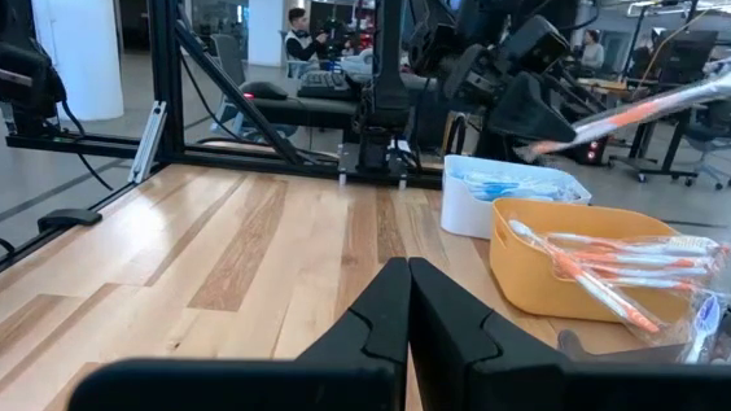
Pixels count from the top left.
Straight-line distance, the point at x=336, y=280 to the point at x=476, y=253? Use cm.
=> Just about 20.1 cm.
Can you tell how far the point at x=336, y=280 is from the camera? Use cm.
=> Close to 45.1 cm.
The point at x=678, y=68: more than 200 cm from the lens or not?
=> yes
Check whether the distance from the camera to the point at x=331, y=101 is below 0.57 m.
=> no
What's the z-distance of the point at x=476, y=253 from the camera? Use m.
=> Roughly 0.547 m.
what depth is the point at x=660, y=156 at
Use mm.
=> It's about 4267 mm away.
